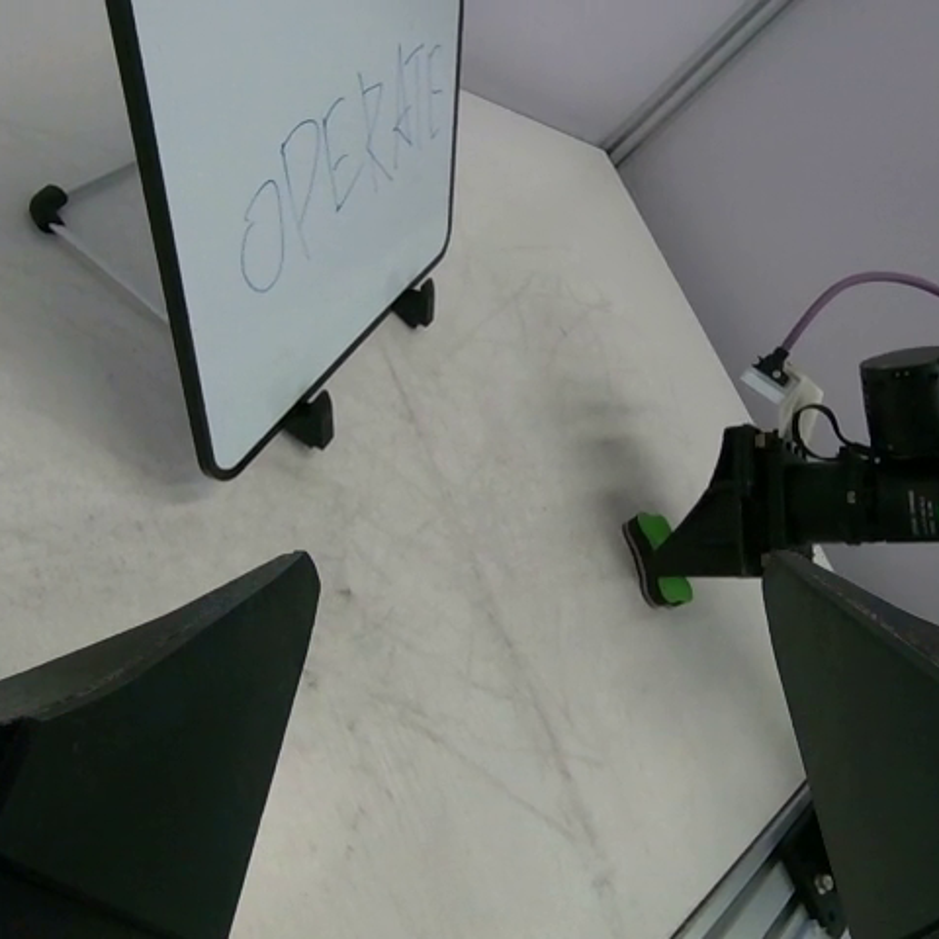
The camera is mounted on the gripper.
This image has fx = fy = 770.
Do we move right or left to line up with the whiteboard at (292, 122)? left
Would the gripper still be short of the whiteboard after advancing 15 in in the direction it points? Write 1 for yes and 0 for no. 0
